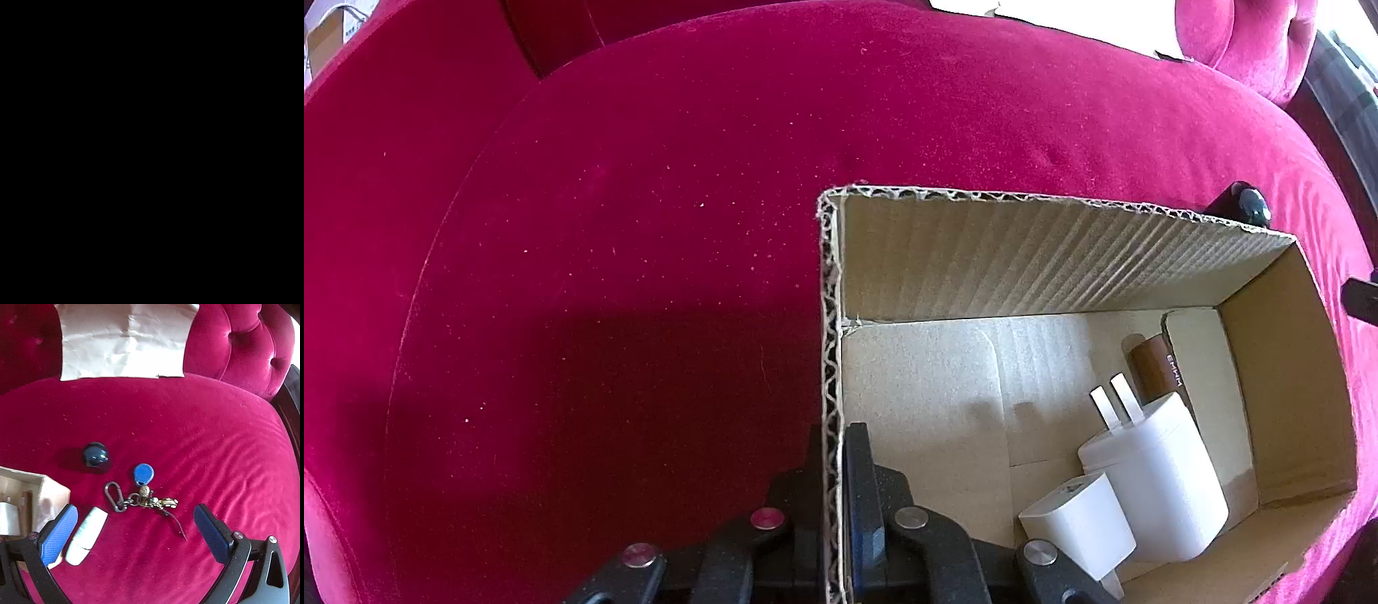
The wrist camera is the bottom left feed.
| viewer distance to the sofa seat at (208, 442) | 21.4cm |
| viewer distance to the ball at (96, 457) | 16.8cm |
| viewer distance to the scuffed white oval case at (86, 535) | 15.1cm |
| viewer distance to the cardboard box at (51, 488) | 13.8cm |
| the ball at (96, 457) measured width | 3.2cm |
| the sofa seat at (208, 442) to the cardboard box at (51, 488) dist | 23.8cm |
